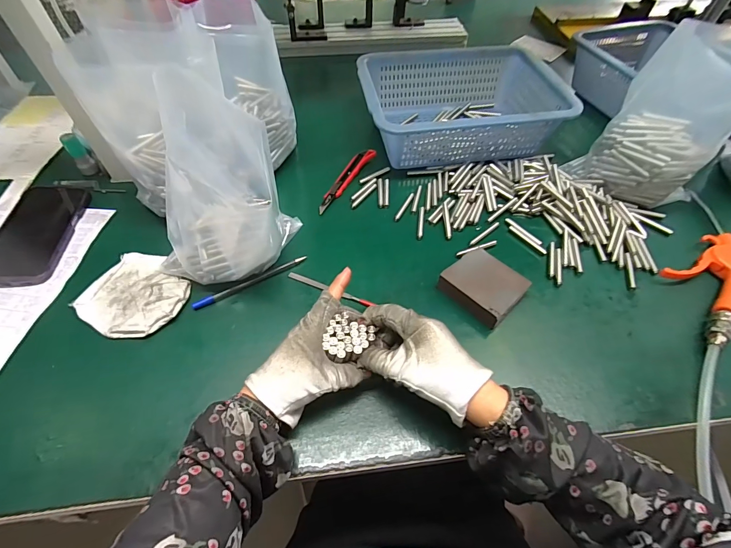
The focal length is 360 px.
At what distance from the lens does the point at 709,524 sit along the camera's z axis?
0.241 m

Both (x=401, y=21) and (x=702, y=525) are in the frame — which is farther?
(x=401, y=21)

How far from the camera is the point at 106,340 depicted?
394mm

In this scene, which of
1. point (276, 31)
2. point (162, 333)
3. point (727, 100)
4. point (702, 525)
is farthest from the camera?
point (276, 31)

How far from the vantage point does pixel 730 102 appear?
0.451 meters

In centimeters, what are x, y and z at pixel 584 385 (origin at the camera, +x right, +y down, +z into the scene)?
(22.3, 11.4, 37.1)

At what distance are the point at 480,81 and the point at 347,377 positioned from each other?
61.3 centimetres

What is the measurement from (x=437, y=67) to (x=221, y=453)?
67.6 centimetres

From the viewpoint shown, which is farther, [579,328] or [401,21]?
[401,21]

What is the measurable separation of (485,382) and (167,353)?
324 mm

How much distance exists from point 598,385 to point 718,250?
0.271m

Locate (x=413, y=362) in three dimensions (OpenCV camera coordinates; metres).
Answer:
(0.040, 0.074, 0.305)

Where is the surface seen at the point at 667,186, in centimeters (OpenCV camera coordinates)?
(41.4, -12.0, 50.0)

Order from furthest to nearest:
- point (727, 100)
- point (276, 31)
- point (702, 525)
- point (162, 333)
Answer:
point (276, 31)
point (727, 100)
point (162, 333)
point (702, 525)

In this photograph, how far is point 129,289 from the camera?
1.420ft

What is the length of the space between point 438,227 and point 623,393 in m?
0.279

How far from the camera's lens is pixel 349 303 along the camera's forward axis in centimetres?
42.1

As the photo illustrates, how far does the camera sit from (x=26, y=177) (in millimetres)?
575

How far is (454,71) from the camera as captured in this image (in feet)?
2.173

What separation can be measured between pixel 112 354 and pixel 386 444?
302 mm

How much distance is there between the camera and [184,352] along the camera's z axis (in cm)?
39.1

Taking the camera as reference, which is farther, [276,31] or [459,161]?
[276,31]

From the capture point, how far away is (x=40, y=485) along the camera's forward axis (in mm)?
318
